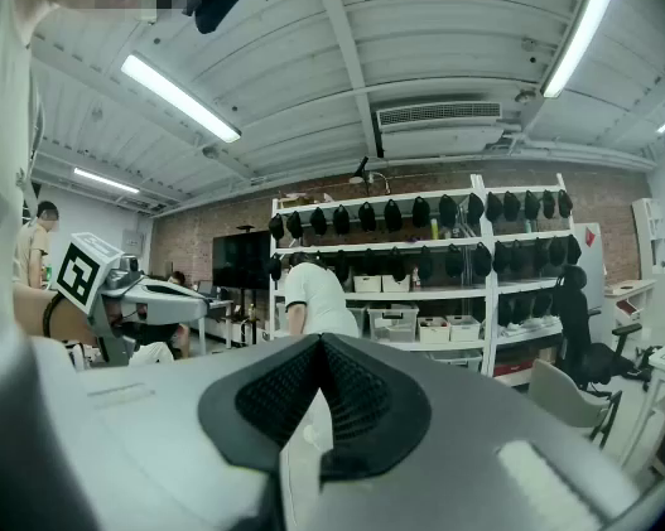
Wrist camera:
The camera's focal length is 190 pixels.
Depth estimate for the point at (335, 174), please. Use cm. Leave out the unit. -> 242.3
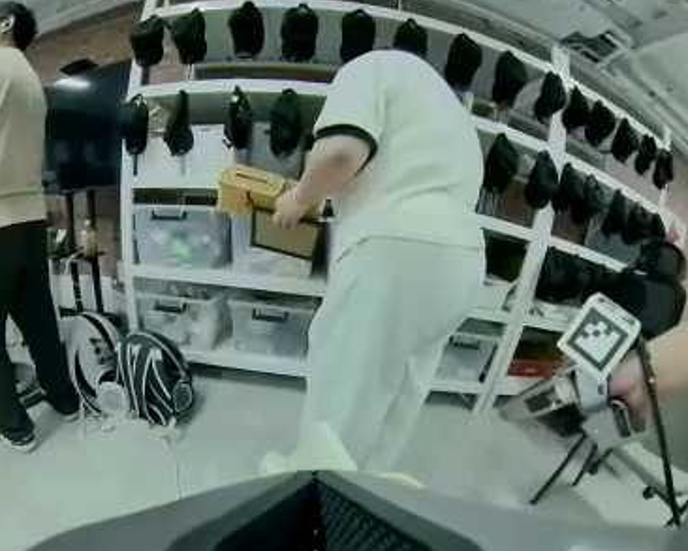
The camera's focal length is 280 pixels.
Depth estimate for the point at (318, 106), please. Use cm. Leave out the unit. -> 118.7
